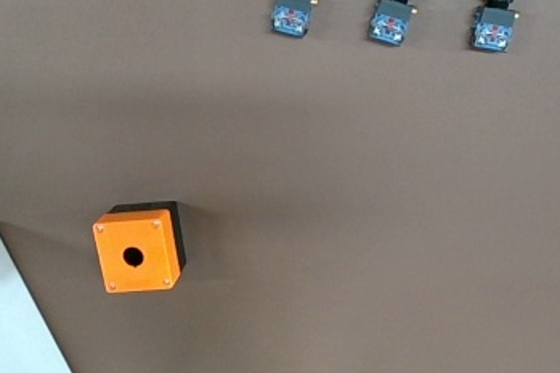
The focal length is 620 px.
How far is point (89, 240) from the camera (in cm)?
69.9
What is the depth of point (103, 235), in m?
0.632
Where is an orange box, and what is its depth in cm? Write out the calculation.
Pixel: (138, 241)
Endpoints: (135, 205), (144, 289)
Apparent size = sqrt((144 - 135)^2 + (289 - 205)^2) = 84 px
Actual size ≈ 9.1 cm
Depth = focal length * actual size / apparent size = 620 * 9.1 / 84 = 67.2 cm
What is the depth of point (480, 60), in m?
0.635
